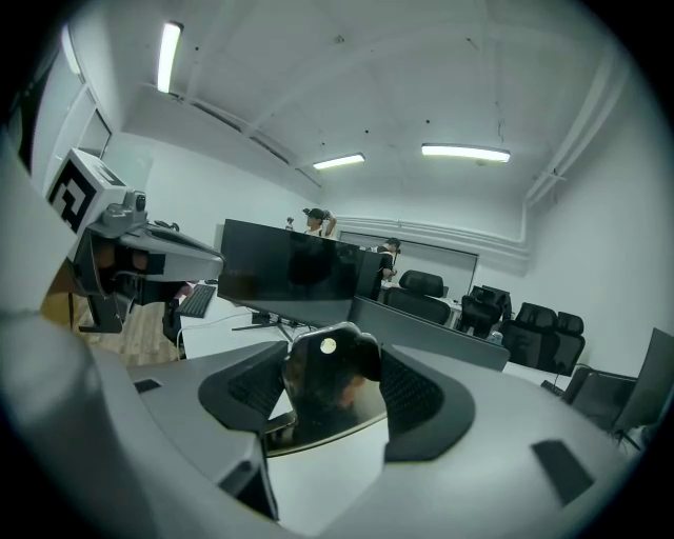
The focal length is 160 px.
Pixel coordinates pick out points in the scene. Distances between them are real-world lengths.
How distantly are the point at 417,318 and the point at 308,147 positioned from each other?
13.520ft

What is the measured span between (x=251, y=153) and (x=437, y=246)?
4717mm

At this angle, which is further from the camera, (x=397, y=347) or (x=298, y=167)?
(x=298, y=167)

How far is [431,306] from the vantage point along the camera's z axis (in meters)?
1.08

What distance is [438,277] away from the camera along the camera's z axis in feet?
3.69

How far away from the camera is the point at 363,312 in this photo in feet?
2.15

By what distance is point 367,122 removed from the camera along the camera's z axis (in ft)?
7.10

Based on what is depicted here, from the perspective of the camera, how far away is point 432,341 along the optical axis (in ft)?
1.59

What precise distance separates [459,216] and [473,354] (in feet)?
10.00

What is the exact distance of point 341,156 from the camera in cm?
257.3

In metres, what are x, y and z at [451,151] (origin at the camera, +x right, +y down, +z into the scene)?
(1.500, -1.525, 1.559)

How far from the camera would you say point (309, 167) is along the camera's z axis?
4.19 m

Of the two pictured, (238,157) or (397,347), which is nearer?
(397,347)

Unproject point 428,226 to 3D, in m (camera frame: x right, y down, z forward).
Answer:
(1.724, -0.751, 2.757)

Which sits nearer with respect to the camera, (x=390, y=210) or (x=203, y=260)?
(x=203, y=260)

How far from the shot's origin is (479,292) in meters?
1.56

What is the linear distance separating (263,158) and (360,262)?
4081 mm

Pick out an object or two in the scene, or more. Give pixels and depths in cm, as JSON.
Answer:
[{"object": "clip", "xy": [326, 396], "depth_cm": 7.5}]
